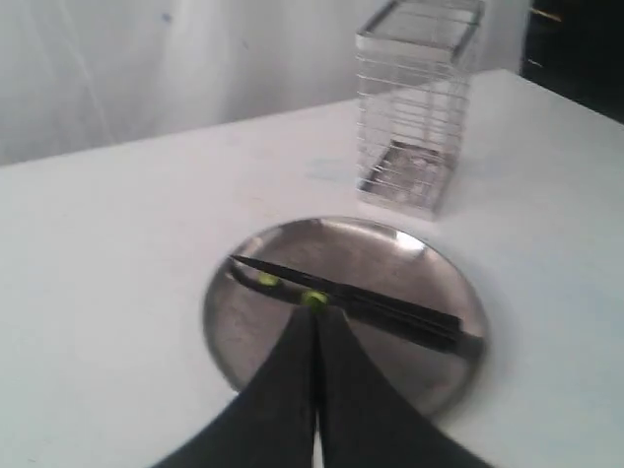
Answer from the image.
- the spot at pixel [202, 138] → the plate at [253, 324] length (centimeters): 41
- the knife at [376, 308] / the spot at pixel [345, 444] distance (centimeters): 40
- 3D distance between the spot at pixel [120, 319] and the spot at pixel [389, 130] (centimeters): 52
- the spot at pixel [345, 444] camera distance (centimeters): 7
